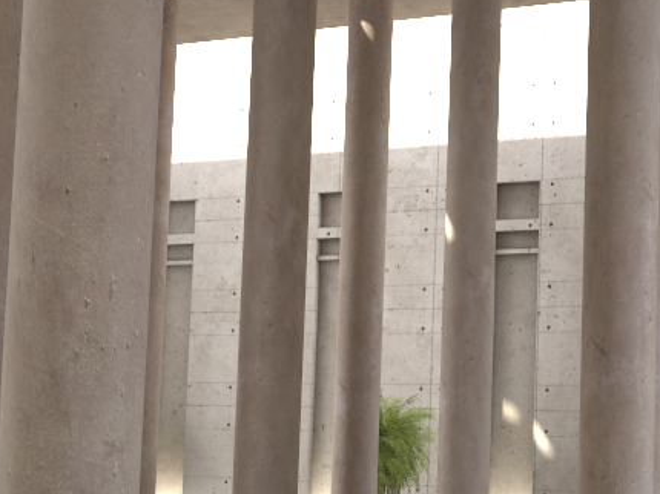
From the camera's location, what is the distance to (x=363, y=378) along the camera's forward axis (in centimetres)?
2343

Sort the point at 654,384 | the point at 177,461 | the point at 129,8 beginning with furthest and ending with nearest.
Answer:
the point at 177,461 → the point at 654,384 → the point at 129,8

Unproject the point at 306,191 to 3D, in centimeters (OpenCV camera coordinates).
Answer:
(-29, -69, 1703)

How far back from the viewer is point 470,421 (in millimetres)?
20547

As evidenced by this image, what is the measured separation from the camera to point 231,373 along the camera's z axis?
30.6 m

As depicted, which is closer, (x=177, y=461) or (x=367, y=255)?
(x=367, y=255)

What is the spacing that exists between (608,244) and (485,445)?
23.2 feet

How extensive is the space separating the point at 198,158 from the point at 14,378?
24404 millimetres

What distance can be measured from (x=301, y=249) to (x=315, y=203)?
1341cm

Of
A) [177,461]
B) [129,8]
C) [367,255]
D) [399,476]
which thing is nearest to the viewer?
[129,8]

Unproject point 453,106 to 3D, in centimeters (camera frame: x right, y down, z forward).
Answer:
(195, -220, 2150)

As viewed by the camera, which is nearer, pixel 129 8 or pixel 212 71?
pixel 129 8

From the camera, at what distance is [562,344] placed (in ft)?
88.9

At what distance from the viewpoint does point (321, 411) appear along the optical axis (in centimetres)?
2961

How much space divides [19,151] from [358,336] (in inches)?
627

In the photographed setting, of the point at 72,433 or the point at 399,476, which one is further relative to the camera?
the point at 399,476

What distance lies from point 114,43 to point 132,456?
7.64 feet

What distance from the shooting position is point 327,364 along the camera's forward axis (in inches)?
1170

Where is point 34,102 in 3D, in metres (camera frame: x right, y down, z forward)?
(-1.65, -0.80, 7.86)

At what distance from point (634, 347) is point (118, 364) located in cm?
776

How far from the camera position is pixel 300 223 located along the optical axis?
16869mm

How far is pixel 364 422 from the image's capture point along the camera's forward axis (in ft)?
76.5

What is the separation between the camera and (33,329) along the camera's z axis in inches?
300
